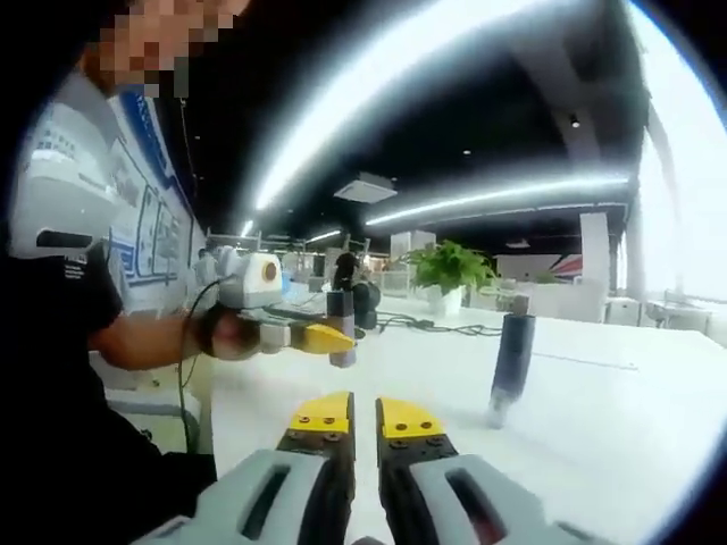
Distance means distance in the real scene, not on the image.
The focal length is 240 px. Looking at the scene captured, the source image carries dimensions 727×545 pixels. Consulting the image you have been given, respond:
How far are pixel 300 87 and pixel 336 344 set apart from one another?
2.592 meters

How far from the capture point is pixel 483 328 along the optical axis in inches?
26.91

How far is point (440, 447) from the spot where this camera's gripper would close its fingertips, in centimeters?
6.1

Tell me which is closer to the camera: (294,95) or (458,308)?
(458,308)

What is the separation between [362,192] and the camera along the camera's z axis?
4190 mm

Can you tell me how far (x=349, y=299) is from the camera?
0.244 meters

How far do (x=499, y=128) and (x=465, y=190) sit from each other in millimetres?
1773

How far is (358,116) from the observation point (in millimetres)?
2303

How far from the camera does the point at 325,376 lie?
34.0 cm

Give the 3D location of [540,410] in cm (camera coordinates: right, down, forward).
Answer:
(19.8, 15.9, 20.2)

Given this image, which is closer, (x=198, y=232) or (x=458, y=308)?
(x=458, y=308)

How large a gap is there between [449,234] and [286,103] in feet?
14.790

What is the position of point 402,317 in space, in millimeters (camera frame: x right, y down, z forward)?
(106, 146, 882)

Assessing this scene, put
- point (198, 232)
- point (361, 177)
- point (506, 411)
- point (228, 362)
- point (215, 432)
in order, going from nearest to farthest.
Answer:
point (215, 432), point (506, 411), point (228, 362), point (361, 177), point (198, 232)

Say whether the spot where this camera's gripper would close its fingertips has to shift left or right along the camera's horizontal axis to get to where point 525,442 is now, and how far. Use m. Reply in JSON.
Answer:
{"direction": "right", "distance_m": 0.131}

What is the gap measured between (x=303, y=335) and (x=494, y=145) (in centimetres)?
339.0

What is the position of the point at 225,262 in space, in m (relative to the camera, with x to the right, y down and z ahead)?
(-0.176, -0.018, 0.244)

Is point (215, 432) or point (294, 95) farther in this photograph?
point (294, 95)

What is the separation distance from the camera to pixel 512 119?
76.56 inches

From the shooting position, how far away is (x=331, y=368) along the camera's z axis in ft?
1.233

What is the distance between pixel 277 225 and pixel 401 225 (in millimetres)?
2905

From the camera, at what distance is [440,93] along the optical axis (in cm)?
182.5

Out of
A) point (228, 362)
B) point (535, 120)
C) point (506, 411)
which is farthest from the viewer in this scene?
point (535, 120)

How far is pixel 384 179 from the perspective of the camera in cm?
392.7

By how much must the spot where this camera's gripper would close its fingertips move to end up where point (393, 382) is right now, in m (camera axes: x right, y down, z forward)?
(0.017, 0.099, 0.204)

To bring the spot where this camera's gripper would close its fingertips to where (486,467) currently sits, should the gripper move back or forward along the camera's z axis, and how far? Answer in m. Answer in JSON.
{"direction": "back", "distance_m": 0.076}

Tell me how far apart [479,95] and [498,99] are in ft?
0.668
